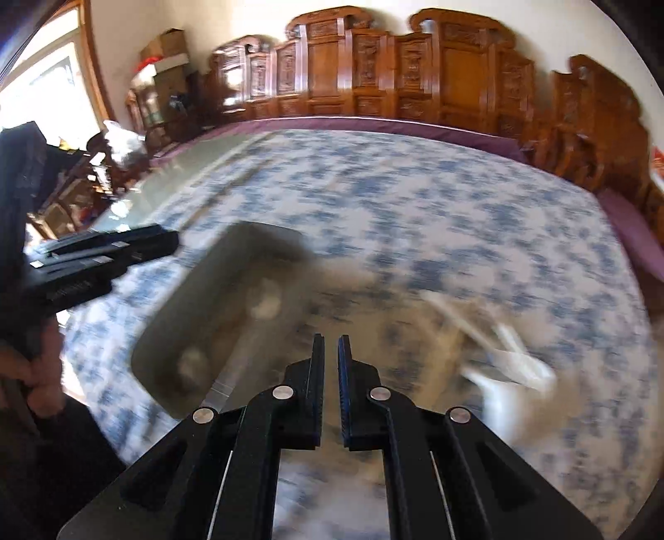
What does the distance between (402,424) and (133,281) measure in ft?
1.415

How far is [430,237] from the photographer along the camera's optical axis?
1.003 feet

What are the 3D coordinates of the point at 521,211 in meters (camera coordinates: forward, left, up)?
(0.328, -0.320, 0.116)

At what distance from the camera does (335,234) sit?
328 mm

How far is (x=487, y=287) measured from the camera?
0.810 ft

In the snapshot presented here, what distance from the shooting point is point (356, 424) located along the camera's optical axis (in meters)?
0.070

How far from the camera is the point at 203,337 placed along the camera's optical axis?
0.247 metres

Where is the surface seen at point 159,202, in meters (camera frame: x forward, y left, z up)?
(0.498, 0.412, 0.187)

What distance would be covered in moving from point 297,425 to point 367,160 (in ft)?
1.623

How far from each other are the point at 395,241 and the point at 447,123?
1.041m

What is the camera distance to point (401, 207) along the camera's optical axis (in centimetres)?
35.3

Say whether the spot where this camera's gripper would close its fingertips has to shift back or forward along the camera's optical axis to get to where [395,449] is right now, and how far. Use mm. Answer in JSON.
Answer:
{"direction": "back", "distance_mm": 74}

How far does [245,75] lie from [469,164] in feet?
5.195

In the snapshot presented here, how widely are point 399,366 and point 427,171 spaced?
1.211 ft

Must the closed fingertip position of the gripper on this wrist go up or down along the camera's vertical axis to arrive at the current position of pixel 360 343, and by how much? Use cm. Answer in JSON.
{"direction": "down", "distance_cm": 2.1}

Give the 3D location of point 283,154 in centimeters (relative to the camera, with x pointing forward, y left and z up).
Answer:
(54.3, 11.0, 29.6)

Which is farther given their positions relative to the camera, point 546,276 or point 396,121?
point 396,121

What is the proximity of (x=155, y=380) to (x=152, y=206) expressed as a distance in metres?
0.478

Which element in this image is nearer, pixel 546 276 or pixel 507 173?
pixel 546 276

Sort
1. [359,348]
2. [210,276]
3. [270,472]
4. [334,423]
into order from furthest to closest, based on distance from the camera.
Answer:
[210,276] > [359,348] > [334,423] > [270,472]

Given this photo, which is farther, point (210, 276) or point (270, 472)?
point (210, 276)

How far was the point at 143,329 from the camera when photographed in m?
0.197

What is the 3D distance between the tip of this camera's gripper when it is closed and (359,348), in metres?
0.102

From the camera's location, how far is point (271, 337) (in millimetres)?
205

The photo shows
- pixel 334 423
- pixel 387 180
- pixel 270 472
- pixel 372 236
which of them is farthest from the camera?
pixel 387 180

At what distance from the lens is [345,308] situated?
254 millimetres

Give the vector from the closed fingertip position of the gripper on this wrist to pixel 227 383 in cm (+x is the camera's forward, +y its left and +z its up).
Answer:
(3.0, 7.3, -3.5)
